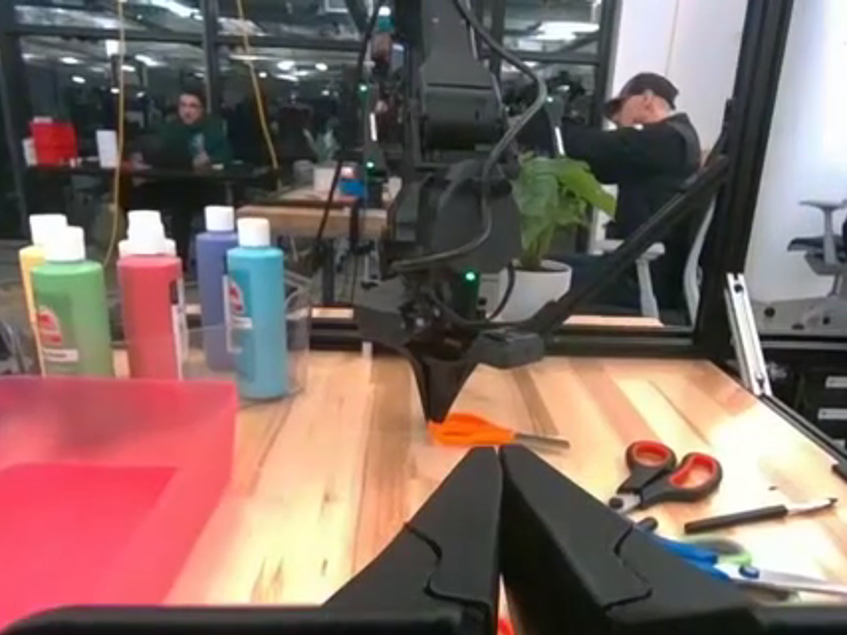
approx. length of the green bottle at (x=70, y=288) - 10.9 centimetres.
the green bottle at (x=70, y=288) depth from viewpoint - 48.5 centimetres.
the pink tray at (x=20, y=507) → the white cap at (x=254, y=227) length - 29.5 centimetres.
